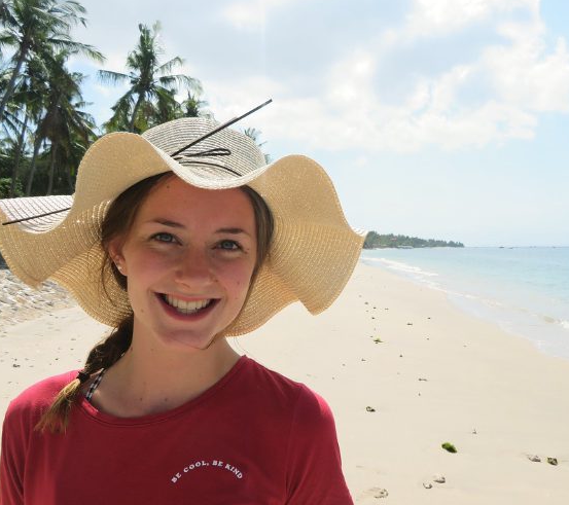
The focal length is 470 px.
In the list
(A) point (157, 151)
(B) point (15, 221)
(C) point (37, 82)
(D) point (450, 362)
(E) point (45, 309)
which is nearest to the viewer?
(A) point (157, 151)

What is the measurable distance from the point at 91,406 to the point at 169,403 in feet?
0.66

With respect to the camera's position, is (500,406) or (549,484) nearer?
(549,484)

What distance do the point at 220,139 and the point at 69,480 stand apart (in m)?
1.05

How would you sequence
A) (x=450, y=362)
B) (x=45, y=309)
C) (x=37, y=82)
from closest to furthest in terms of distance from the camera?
(x=450, y=362) < (x=45, y=309) < (x=37, y=82)

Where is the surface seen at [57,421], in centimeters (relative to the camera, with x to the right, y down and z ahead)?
(-59, 44, 123)

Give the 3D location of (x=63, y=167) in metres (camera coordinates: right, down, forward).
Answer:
(-14.33, -5.54, 30.48)

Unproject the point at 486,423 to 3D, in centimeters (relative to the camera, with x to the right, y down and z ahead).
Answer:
(199, 168, 463)

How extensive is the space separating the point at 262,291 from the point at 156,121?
28159 millimetres

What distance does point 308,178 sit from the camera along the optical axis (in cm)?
150

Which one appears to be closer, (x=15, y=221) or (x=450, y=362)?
(x=15, y=221)

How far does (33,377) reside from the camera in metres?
5.29

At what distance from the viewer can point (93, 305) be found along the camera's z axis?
189cm

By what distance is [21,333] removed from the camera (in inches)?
295

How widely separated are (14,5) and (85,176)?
73.3 feet

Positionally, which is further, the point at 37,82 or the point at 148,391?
the point at 37,82

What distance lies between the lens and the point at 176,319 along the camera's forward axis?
1216 millimetres

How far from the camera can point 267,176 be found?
1.38 metres

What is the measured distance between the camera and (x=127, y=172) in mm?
1380

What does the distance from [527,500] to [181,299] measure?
3252 millimetres

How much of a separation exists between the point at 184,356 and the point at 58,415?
35 centimetres

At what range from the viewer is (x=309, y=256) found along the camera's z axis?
1.77 meters

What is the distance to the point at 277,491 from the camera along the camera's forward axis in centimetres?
113
